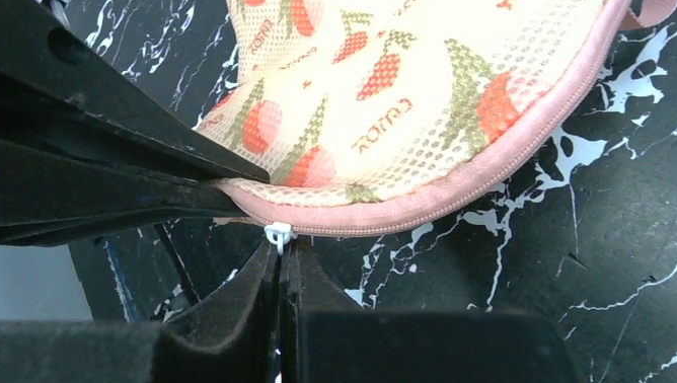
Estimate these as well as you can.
Query: Point x=221, y=300 is less than 200 mm from camera, true?
Result: Yes.
Query: distance between point x=669, y=331 and point x=221, y=300? Tell me briefly.
Result: 179 mm
Query: Give me the difference in range between point x=466, y=147 and point x=541, y=371, the first being farther. Answer in a sentence.
Result: Point x=466, y=147 sits 87 mm further back.
Query: Check whether the distance from the camera to point x=102, y=22 is below 230 mm.
Result: No.
Query: Tell me which of point x=571, y=100 and point x=529, y=277 sits nearer to the lens. Answer in a sentence.
Result: Point x=571, y=100 is in front.
